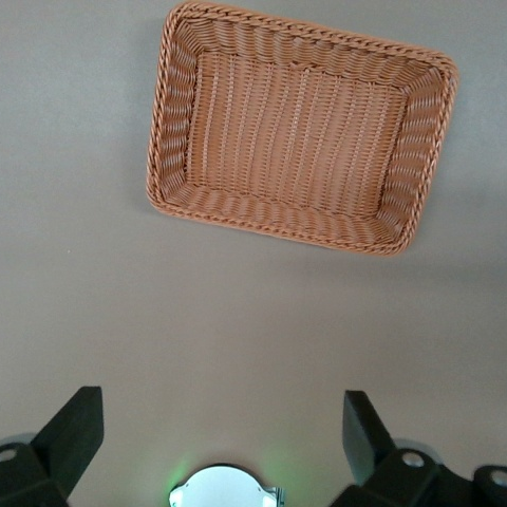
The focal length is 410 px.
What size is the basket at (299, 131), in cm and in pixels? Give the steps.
Real size: about 34.1 cm
Opposite edges: (155, 101), (436, 159)
Apparent size = sqrt((436 - 155)^2 + (159 - 101)^2) = 287 px
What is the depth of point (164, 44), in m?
0.463
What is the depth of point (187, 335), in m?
0.633
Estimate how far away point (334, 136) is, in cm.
54.5
